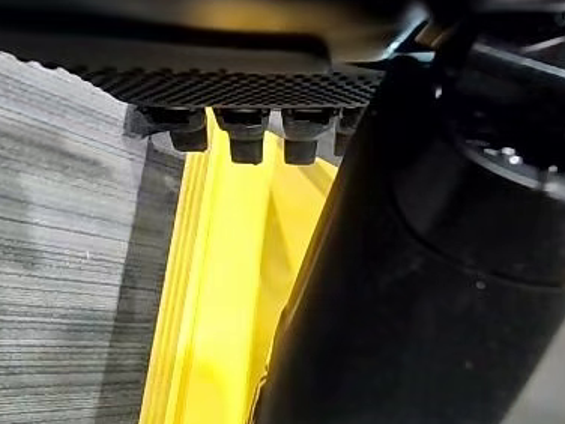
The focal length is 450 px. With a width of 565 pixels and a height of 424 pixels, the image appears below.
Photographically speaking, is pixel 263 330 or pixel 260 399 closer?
pixel 260 399

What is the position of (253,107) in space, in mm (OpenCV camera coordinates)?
(-6, -23, 97)

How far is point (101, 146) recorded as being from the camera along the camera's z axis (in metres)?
0.581

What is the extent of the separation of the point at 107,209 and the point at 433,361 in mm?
574

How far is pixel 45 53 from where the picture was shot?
62 millimetres

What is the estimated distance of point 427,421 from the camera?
74 mm

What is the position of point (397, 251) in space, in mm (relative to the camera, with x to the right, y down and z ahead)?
(16, 5, 63)

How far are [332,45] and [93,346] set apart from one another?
1.955 feet

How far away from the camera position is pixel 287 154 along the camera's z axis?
18.6cm

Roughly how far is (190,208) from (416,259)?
0.431 m

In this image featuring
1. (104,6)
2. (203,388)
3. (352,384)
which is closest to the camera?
(104,6)

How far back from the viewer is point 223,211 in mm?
480

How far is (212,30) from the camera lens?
0.184 feet

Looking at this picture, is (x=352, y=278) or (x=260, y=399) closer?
(x=352, y=278)

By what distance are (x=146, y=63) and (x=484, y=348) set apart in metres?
0.064

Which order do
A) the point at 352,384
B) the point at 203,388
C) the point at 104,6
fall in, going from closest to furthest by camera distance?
1. the point at 104,6
2. the point at 352,384
3. the point at 203,388

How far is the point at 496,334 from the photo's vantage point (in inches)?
2.55

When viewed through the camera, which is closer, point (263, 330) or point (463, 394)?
point (463, 394)

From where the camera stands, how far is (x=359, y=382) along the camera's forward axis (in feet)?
0.242

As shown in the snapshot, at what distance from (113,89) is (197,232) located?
381mm

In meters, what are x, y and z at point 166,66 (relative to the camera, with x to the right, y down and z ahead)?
(-0.017, -0.022, 0.066)

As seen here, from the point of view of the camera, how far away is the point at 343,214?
6.9cm

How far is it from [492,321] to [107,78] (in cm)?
7.3
